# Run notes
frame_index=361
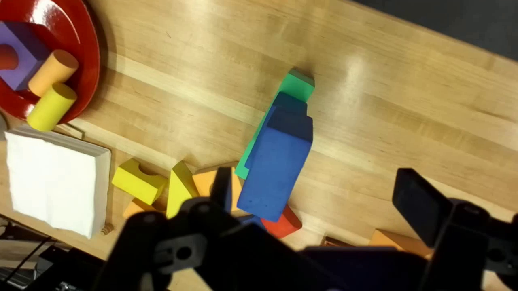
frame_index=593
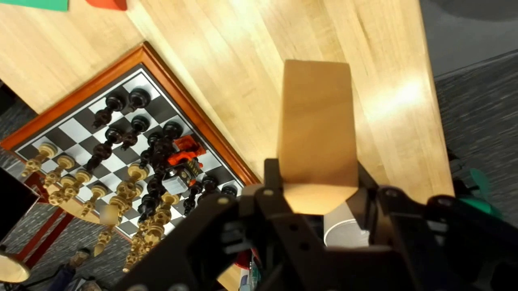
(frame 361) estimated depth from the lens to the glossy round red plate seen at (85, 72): 45.9 cm
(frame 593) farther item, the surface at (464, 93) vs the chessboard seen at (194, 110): the surface at (464, 93)
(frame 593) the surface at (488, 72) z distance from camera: 137.9 cm
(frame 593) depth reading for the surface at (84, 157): 53.8 cm
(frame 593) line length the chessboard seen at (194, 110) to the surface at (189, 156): 8.1 cm
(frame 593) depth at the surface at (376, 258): 9.1 cm
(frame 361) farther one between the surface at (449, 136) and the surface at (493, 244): the surface at (449, 136)
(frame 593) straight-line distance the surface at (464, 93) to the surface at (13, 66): 171.6 cm
